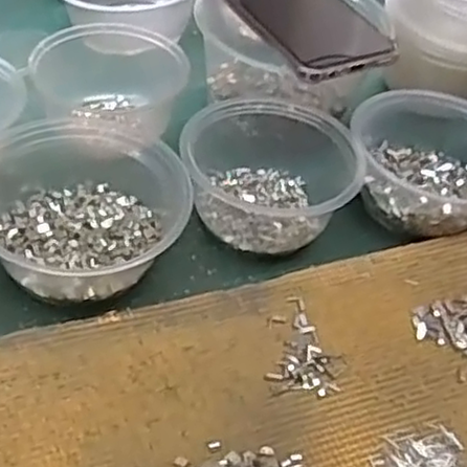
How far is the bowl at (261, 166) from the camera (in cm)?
49.5
